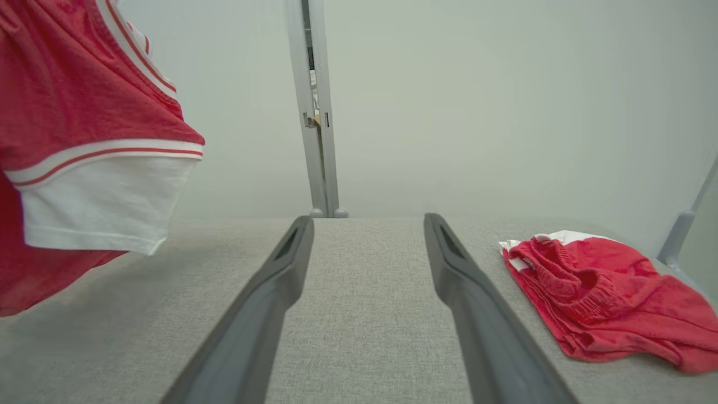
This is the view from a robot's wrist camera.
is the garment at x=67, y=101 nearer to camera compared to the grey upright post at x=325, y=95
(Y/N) Y
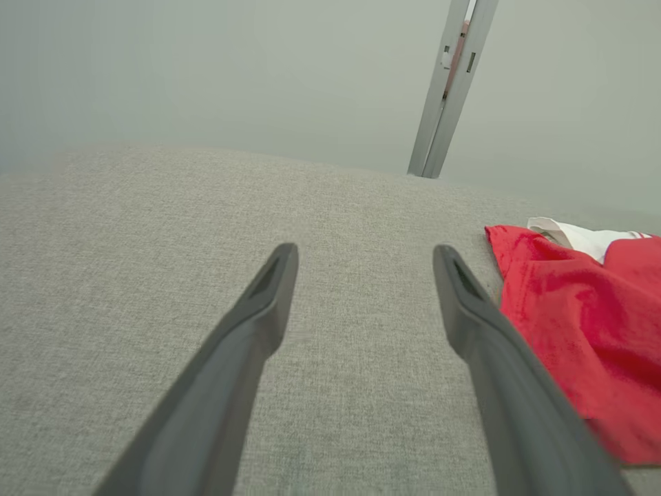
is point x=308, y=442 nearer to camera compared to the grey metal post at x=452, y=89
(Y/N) Y
